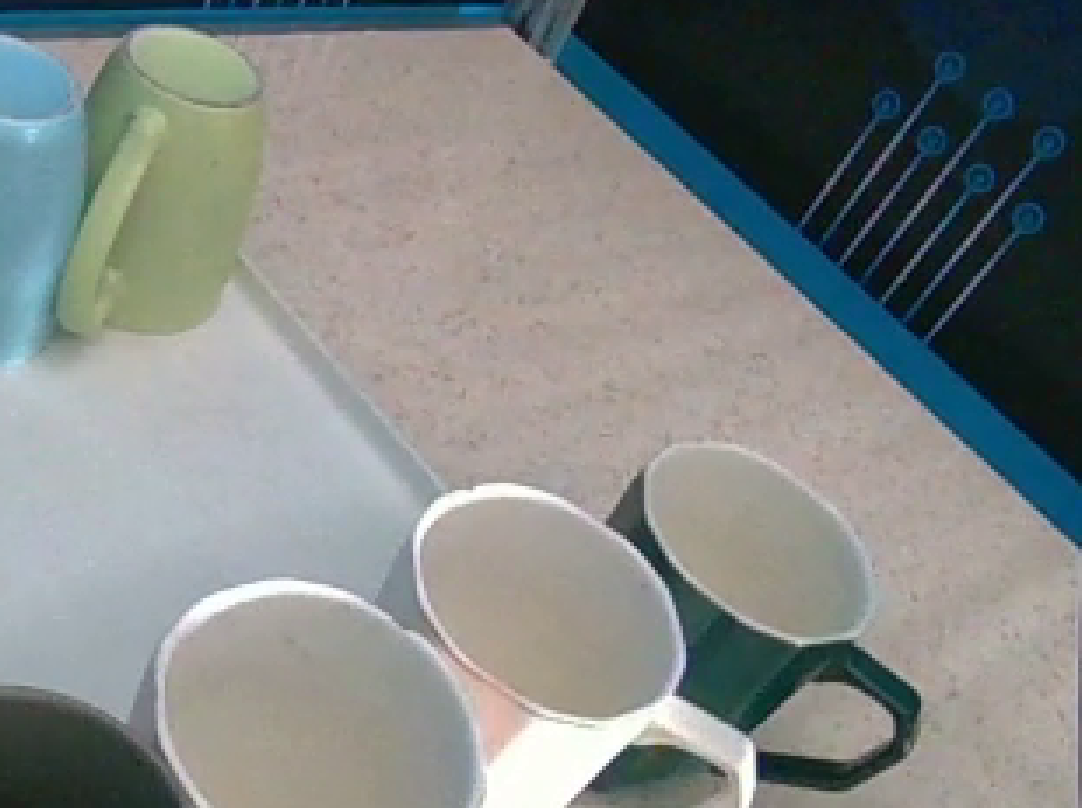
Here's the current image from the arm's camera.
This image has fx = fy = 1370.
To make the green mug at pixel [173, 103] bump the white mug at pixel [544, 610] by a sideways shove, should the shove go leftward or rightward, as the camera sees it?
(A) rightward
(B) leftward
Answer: (A)
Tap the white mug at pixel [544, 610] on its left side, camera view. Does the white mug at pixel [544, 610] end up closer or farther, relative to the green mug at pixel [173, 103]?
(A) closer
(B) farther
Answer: (B)
